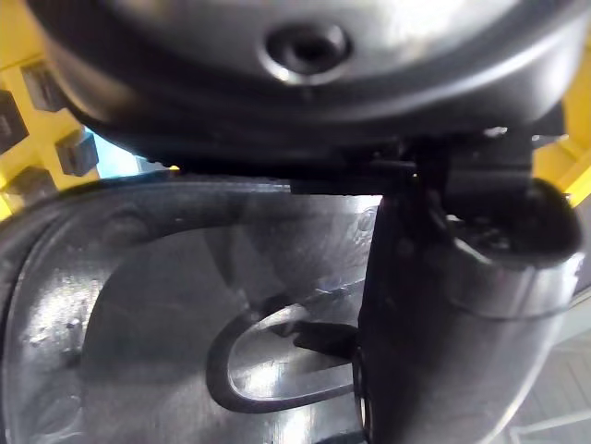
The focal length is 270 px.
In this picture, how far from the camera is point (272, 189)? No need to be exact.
approx. 8 cm
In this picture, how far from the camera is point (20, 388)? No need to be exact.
approx. 7 cm
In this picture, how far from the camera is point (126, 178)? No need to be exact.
approx. 7 cm
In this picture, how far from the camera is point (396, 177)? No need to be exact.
approx. 6 cm
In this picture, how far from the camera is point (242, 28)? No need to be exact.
approx. 4 cm
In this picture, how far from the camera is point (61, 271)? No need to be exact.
approx. 7 cm
